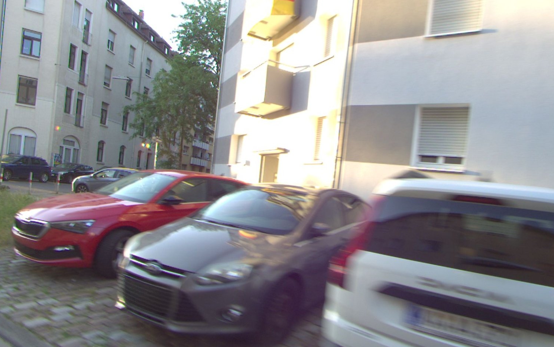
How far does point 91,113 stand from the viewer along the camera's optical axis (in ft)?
115

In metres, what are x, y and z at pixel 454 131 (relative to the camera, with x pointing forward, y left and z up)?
(7.79, -3.86, 0.87)

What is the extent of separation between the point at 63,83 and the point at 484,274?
114ft

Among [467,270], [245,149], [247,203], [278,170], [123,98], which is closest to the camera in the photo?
[467,270]

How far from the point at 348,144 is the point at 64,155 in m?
30.5

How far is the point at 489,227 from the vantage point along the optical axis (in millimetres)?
1840

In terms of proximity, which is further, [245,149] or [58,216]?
[245,149]

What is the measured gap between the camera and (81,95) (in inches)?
1323

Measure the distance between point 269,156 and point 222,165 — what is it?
5.49 metres

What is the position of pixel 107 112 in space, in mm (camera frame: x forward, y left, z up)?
(37729, 16628, 5639)

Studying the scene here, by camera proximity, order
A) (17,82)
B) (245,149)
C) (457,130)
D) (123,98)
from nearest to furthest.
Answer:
(457,130) < (245,149) < (17,82) < (123,98)

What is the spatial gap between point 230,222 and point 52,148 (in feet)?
103

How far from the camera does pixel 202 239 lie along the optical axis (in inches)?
139

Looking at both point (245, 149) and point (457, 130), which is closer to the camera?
point (457, 130)

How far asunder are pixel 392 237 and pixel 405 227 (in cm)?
10

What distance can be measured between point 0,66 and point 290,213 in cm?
3199

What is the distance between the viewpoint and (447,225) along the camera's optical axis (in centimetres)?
194

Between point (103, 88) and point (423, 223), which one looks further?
point (103, 88)

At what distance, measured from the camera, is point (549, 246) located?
5.54 ft

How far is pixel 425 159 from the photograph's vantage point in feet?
27.3

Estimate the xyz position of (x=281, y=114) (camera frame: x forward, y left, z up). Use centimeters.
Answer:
(1261, -16, 191)

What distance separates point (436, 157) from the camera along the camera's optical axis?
312 inches

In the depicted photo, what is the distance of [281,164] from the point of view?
12.1 m
